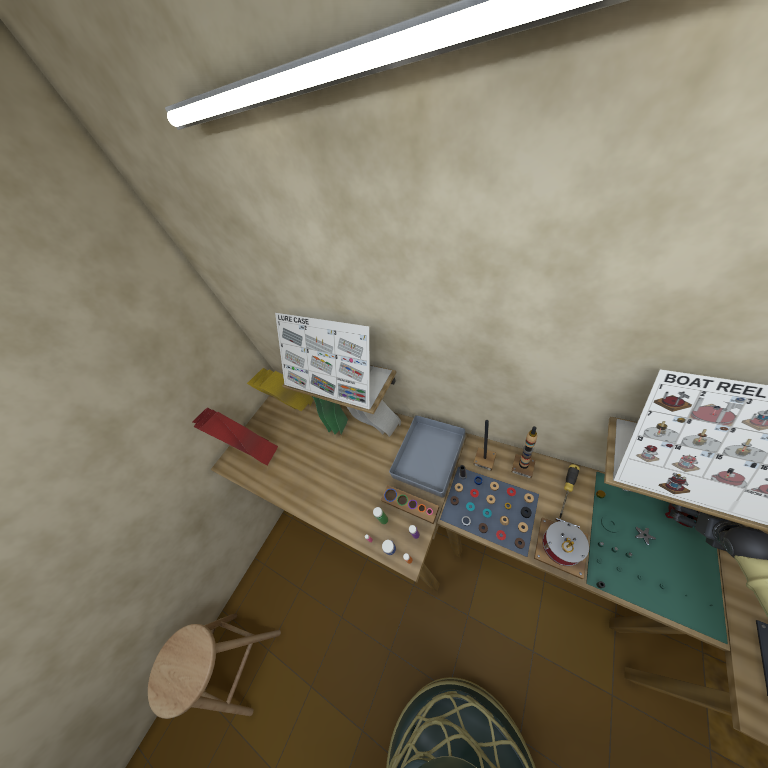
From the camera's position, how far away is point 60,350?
3.117 feet

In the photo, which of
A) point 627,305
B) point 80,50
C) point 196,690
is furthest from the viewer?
point 196,690

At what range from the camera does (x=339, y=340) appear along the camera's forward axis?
1030mm

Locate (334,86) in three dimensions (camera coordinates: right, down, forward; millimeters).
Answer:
(-90, -540, 542)

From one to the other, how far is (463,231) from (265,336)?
1100mm

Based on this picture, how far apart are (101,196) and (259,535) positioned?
6.067 feet

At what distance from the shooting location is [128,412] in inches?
45.17

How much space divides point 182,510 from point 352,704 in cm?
121.3

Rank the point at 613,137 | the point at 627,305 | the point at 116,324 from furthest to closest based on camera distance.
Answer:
the point at 116,324
the point at 627,305
the point at 613,137

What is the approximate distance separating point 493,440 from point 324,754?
1.580 metres

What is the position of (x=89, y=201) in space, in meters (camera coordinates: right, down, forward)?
(-0.924, -0.573, 0.937)

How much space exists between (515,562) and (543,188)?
173.1cm

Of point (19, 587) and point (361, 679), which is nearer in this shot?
point (19, 587)

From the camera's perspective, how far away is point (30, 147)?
0.816m

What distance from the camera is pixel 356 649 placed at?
152.1cm

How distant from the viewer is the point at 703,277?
521 millimetres

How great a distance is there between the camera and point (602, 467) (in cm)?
107.3

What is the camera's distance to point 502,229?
1.983 ft

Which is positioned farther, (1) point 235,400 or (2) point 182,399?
(1) point 235,400

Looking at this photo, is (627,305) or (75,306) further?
(75,306)

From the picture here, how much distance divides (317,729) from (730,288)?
2155 millimetres

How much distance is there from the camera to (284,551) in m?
1.905

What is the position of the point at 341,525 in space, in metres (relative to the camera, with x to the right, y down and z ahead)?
(-0.168, 0.561, 1.183)
